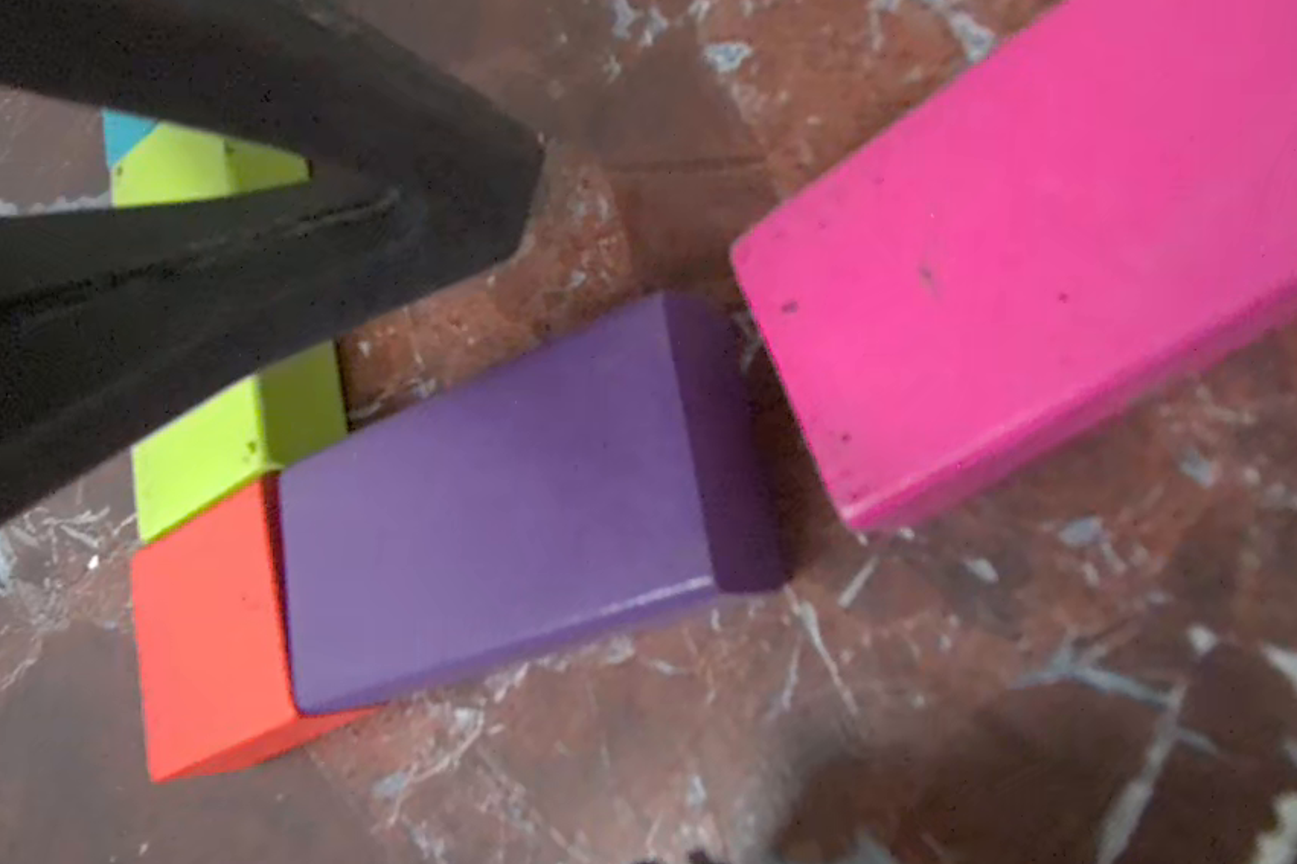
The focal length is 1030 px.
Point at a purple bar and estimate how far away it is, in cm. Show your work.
Location: (538, 512)
Endpoints: (476, 380), (554, 650)
Apparent span = √((554 − 476)² + (650 − 380)²) = 281 px
Physical span ≈ 2.8 cm
Distance = focal length × physical span / apparent span = 1030 × 2.8 / 281 = 10.3 cm
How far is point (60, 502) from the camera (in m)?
0.187
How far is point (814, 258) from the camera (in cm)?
9.6
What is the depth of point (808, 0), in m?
0.118
